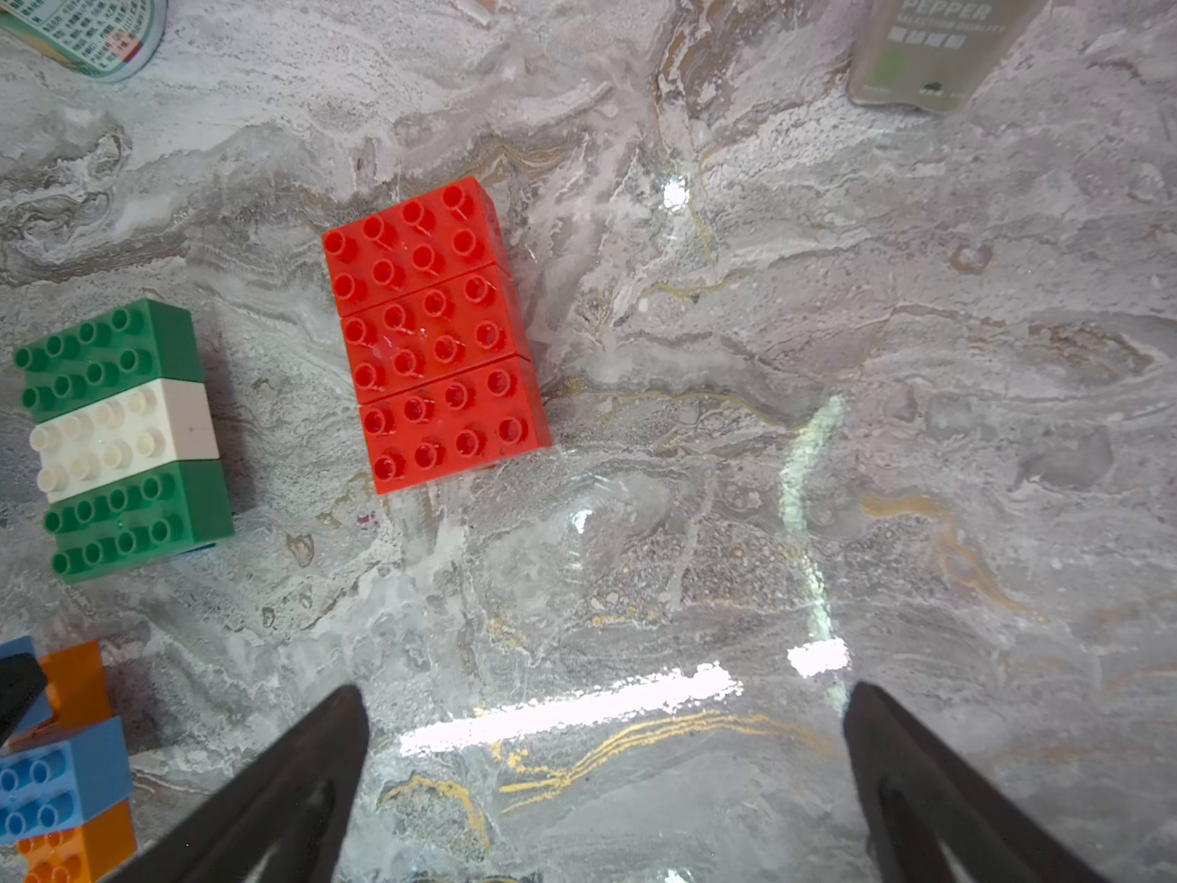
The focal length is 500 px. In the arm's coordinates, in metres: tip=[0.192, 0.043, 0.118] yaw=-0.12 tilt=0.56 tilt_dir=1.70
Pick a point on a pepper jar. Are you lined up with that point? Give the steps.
Pepper jar: at (941, 45)
Where the gripper would land: (645, 585)
Gap right in the picture ≈ 0.098 m
Gap up in the picture ≈ 0.172 m
Picture right, in the arm's axes = (cos(yaw), sin(yaw)) = (cos(-0.12), sin(-0.12)) = (0.993, -0.120)
Picture up, in the arm's axes = (-sin(yaw), cos(yaw)) = (0.120, 0.993)
Move = gap right · picture right + gap up · picture up = 0.098 · (0.993, -0.120) + 0.172 · (0.120, 0.993) = (0.118, 0.159) m
Goal = tip + move = (0.192, 0.043) + (0.118, 0.159) = (0.310, 0.202) m
Length of the move = √(0.118² + 0.159²) = 0.198 m
Lined up (within 0.02 m)? 0.198 ≥ 0.02, so no
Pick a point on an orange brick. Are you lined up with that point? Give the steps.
Orange brick: at (76, 682)
Where the gripper would land: (645, 585)
Gap right in the picture ≈ -0.267 m
Gap up in the picture ≈ -0.050 m
Picture right, in the arm's axes = (cos(yaw), sin(yaw)) = (cos(-0.12), sin(-0.12)) = (0.993, -0.120)
Picture up, in the arm's axes = (-sin(yaw), cos(yaw)) = (0.120, 0.993)
Move = gap right · picture right + gap up · picture up = -0.267 · (0.993, -0.120) + (-0.050) · (0.120, 0.993) = (-0.271, -0.018) m
Goal = tip + move = (0.192, 0.043) + (-0.271, -0.018) = (-0.079, 0.025) m
Length of the move = √((-0.271)² + (-0.018)²) = 0.272 m
Lined up (within 0.02 m)? 0.272 ≥ 0.02, so no
